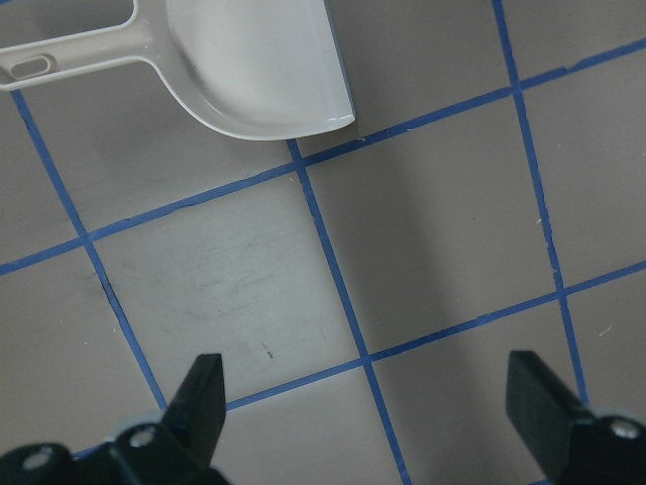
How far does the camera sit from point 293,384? Around 554 millimeters.
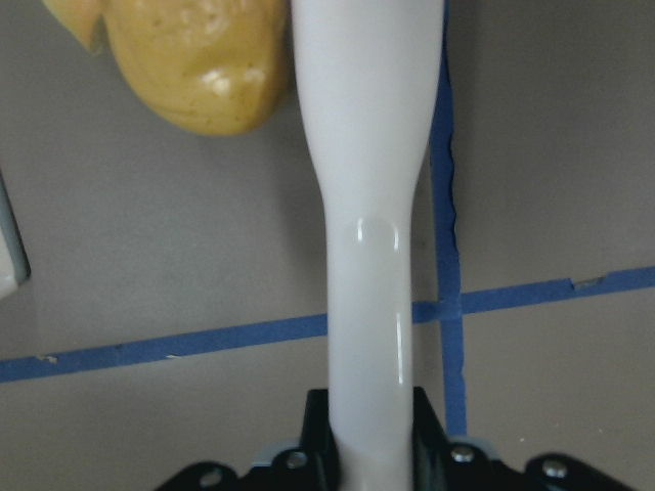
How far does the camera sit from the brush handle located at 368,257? Around 129 millimeters.
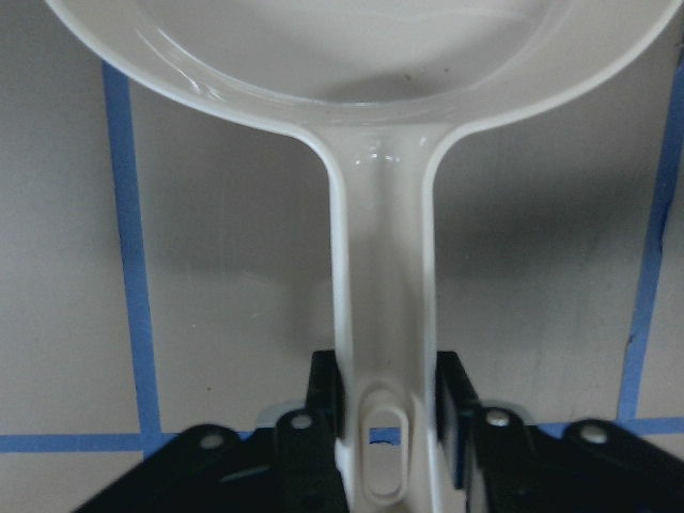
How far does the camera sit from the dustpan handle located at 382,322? Around 153 millimeters.
